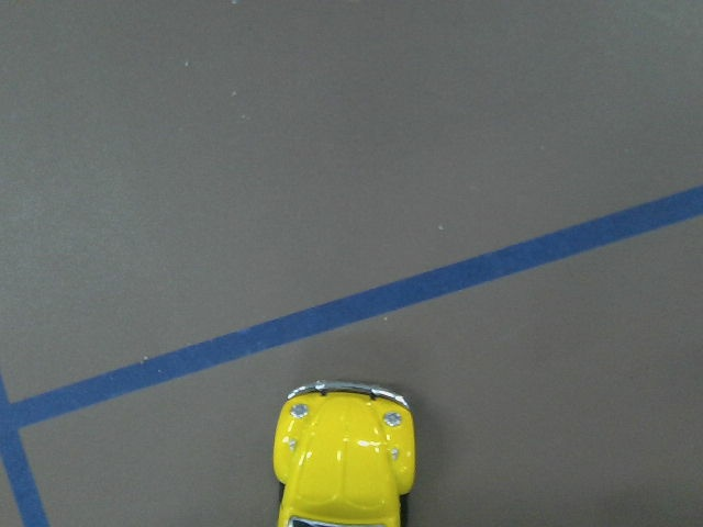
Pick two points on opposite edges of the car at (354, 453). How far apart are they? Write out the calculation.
Physical size ≈ 4.6 cm
Edges: (274, 453), (414, 453)
Size in pixels = 414 - 274 = 140 px
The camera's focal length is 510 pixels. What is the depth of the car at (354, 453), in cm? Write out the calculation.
Distance = focal length * physical size / size in pixels = 510 * 4.6 / 140 = 16.8 cm
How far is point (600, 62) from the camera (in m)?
0.185
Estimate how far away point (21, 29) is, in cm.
19.4
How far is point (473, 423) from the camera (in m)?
0.189
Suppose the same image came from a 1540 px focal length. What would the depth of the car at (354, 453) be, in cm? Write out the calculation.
Distance = focal length * physical size / size in pixels = 1540 * 4.6 / 140 = 50.6 cm
